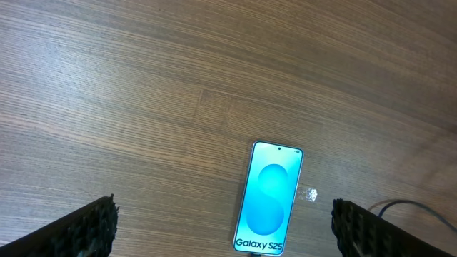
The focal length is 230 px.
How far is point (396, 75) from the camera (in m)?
0.342
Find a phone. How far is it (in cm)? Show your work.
Location: (276, 159)
Endpoints: (243, 194), (292, 204)
Size in the image = √((292 - 243)² + (204 - 194)²) = 50 px
Actual size ≈ 6.7 cm
Distance = focal length × actual size / size in the image = 230 × 6.7 / 50 = 30.8 cm
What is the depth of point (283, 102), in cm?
30.9
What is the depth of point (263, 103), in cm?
30.4
